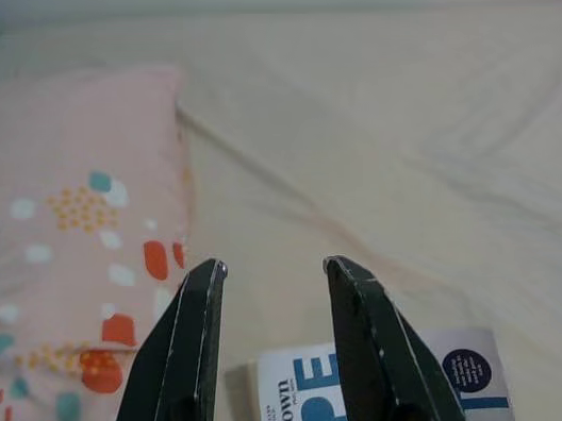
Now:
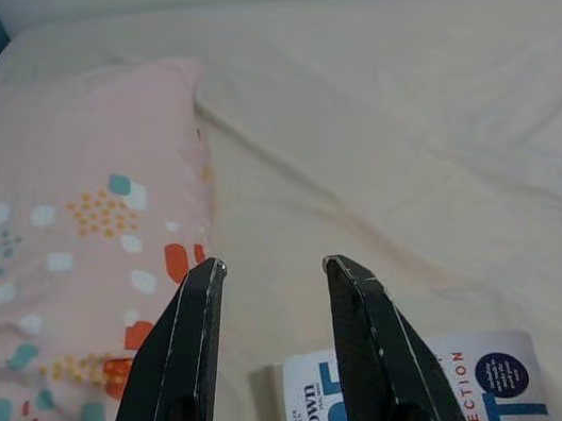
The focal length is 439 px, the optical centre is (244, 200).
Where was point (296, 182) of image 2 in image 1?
[274, 187]
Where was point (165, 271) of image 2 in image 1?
[144, 267]
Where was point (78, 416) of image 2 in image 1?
[52, 405]
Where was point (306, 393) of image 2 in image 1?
[279, 389]
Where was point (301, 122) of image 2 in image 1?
[280, 130]
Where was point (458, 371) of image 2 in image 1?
hidden
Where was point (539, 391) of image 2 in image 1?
[500, 386]
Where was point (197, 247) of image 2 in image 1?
[176, 245]
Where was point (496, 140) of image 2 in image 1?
[465, 152]
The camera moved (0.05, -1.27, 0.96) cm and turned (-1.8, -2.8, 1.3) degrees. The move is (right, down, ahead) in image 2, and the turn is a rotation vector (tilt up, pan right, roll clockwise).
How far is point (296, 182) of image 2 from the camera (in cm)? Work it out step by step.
Match in image 1: (274, 187)
Lens distortion: small
Corrected for the turn = (274, 187) rotated by (1.8, 2.8, -1.3) degrees = (295, 172)
Shift in y = 172 - 182 = -10 px
Pixels from centre = 172 - 200 = -28 px
Depth = (focal length · move down - pixels from centre · move ahead) / shift = (439 · (-1.27) - (-28) · 0.96) / (-10) = (-557.53 - (-26.88)) / (-10) = -530.65 / (-10) = 53.1 cm
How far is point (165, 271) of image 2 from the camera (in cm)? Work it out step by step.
Match in image 1: (144, 267)
Lens distortion: small
Corrected for the turn = (144, 267) rotated by (1.8, 2.8, -1.3) degrees = (168, 254)
Shift in y = 254 - 271 = -17 px
Pixels from centre = 254 - 200 = 54 px
Depth = (focal length · move down - pixels from centre · move ahead) / shift = (439 · (-1.27) - 54 · 0.96) / (-17) = (-557.53 - 51.84) / (-17) = -609.37 / (-17) = 35.8 cm
